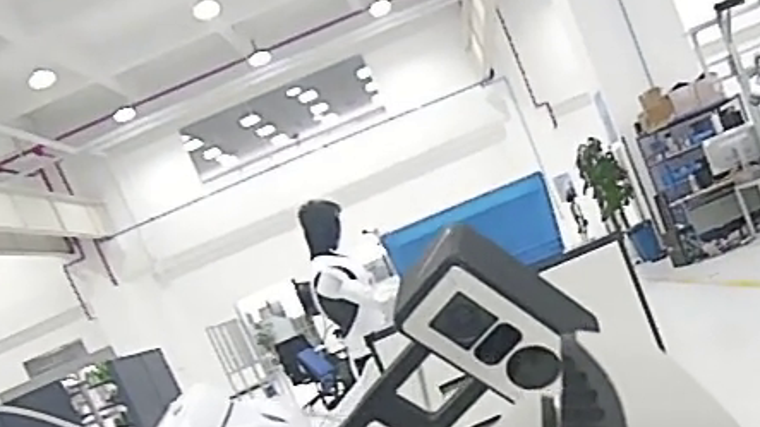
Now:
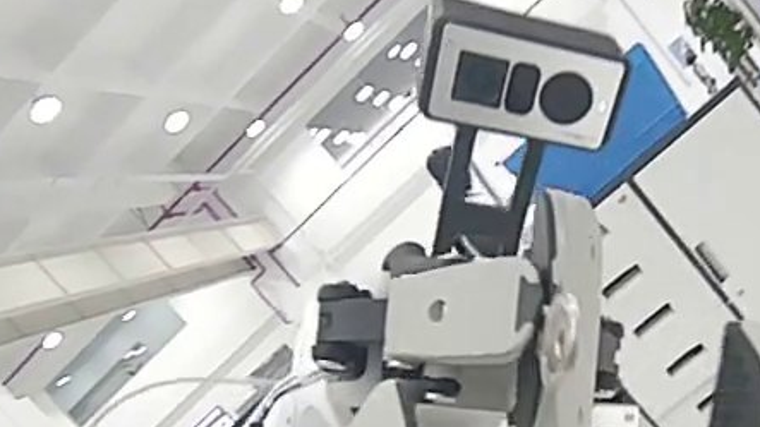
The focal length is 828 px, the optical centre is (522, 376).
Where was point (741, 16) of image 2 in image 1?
[626, 175]
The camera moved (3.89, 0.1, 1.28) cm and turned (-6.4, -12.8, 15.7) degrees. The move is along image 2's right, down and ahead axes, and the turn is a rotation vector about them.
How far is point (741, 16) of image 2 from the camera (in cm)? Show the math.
In image 1: (626, 175)
Lens distortion: small
With the camera's turn undone = (626, 175) rotated by (6.4, 12.8, -15.7) degrees = (750, 13)
Shift in x = 750 - 741 = 9 px, too small to triangulate
Depth ≈ 624.1 cm
